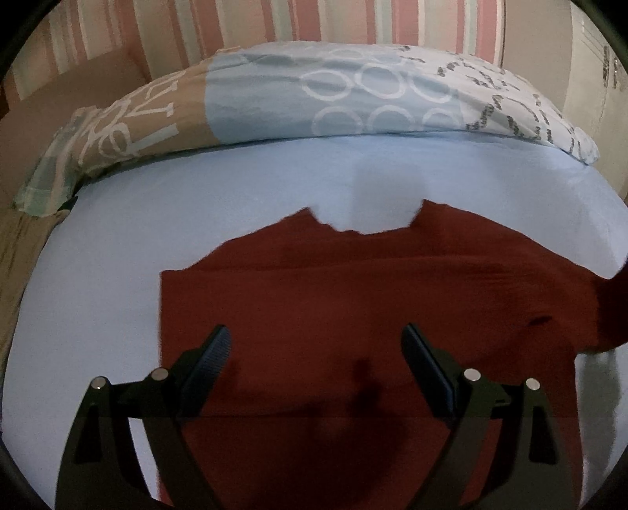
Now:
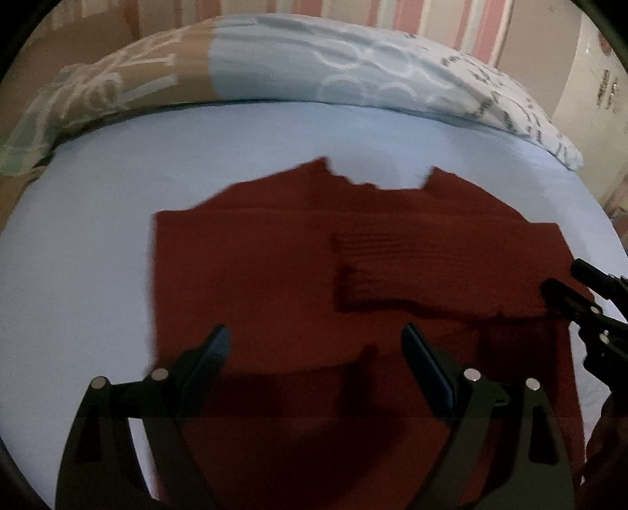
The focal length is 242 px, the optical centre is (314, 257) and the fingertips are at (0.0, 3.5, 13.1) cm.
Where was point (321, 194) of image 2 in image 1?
[303, 248]
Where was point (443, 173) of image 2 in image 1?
[433, 205]
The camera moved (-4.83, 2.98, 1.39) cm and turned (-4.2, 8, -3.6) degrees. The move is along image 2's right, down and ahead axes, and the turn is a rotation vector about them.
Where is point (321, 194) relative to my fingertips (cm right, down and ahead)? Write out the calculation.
Match in image 1: (303, 248)
Lens distortion: small
With the camera's turn undone = (303, 248) rotated by (4.2, -8, 3.6) degrees = (270, 228)
Disparity in x = 270 - 321 = -51 px
Pixels from centre = 270 - 314 = -44 px
Depth = (focal length * move right - pixels from centre * move ahead) / disparity = (242 * (-4.83) - (-44) * 1.39) / (-51) = (-1168.86 - (-61.16)) / (-51) = -1107.7 / (-51) = 21.7 cm
Right of the camera = (x - centre x) * depth / focal length = (321 - 314) * 21.7 / 242 = 0.6 cm
Down from the camera = (y - centre y) * depth / focal length = (194 - 257) * 21.7 / 242 = -5.6 cm
From the fingertips = (right, down, depth) - fingertips = (0.6, -5.6, 21.7) - (0.0, 3.5, 13.1) = (0.6, -9.1, 8.6) cm
Between the fingers? no
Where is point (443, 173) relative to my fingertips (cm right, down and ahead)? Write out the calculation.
Match in image 1: (433, 205)
Lens distortion: too large to triangulate
Estimated depth: about 24.5 cm
Right of the camera: about 15.3 cm
Down from the camera: about -10.0 cm
From the fingertips = (right, down, depth) - fingertips = (15.3, -10.0, 24.5) - (0.0, 3.5, 13.1) = (15.3, -13.5, 11.4) cm
Between the fingers? no
